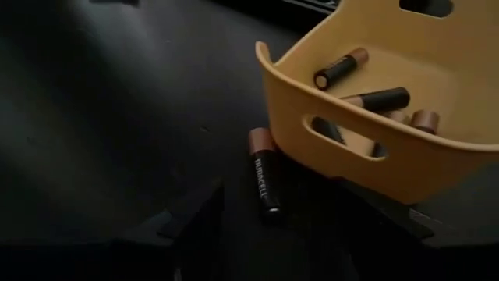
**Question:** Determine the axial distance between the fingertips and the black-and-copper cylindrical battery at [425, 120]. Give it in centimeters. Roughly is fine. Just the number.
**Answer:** 5

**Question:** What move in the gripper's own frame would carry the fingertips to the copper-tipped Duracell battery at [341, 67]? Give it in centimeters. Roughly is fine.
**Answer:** right 5, up 4, forward 10

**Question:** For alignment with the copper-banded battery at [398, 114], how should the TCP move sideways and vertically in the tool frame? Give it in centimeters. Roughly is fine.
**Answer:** right 8, up 2

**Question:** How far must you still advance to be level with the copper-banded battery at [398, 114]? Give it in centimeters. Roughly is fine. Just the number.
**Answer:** 6

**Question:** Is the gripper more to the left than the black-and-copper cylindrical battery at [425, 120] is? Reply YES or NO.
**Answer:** YES

